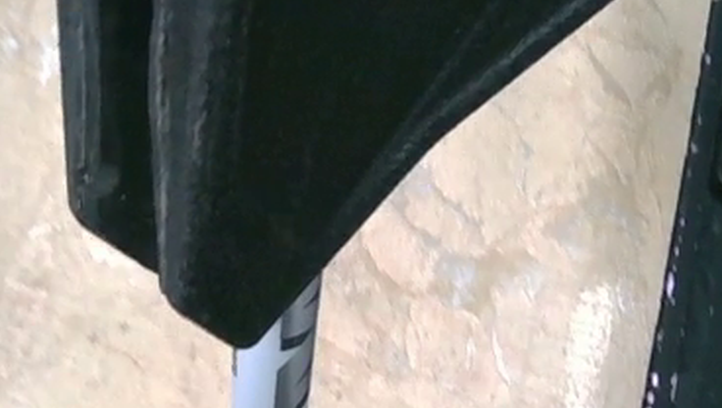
What distance is there between the spot at pixel (605, 371) and the spot at pixel (326, 50) (cm)?
Answer: Close to 30.6cm.
What distance is there between the spot at pixel (518, 383) and the spot at pixel (436, 369) (cm)?
Answer: My estimate is 3.5cm.
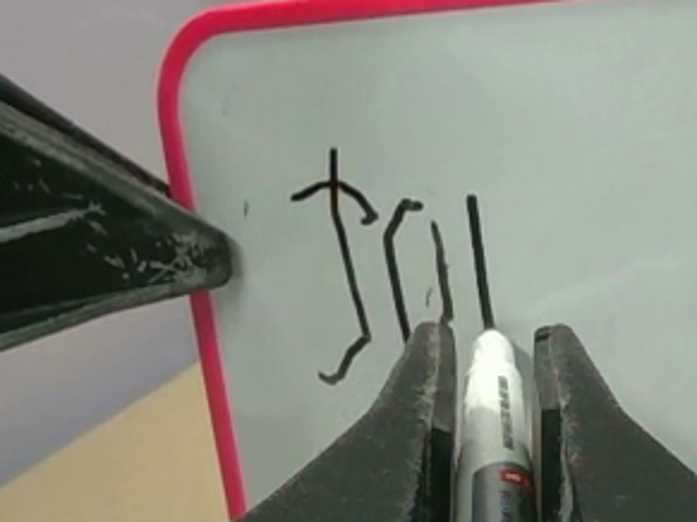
What distance is there between the spot at pixel (338, 367) and the spot at pixel (291, 113) (cm)?
Answer: Close to 5.8cm.
What distance is there between the spot at pixel (274, 173) and the spot at pixel (571, 472) (cm)?
Answer: My estimate is 15.8cm.
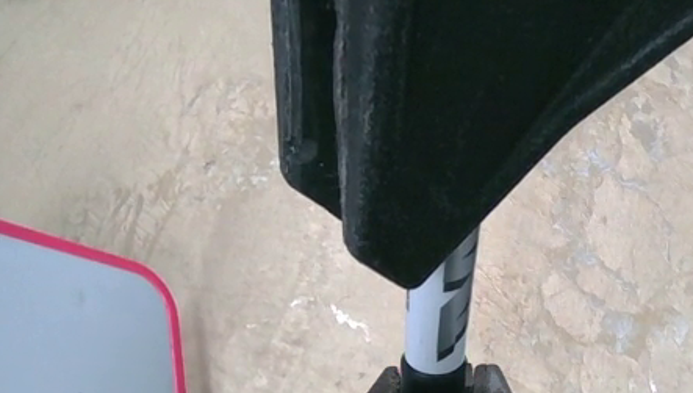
What distance is there between the spot at pixel (427, 49) and the spot at pixel (603, 302) (cm)?
Answer: Close to 31.4cm.
What distance is there between the spot at pixel (656, 162) and the spot at pixel (390, 204) (cm)?
Answer: My estimate is 35.0cm.
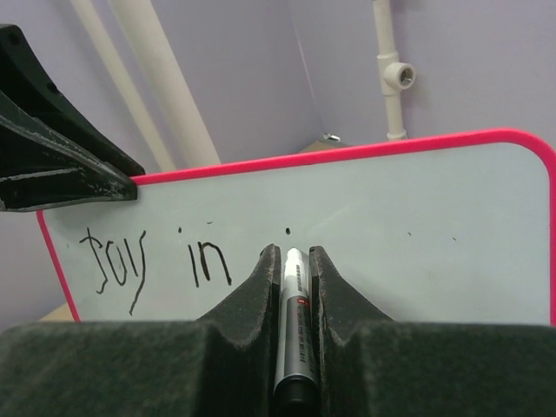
What distance is there between the spot at pixel (135, 69) and the spot at pixel (20, 257) (cm)?
Answer: Close to 36.3cm.
What distance is there between the spot at pixel (397, 102) and the spot at pixel (336, 227) (cm)?
Answer: My estimate is 48.7cm.
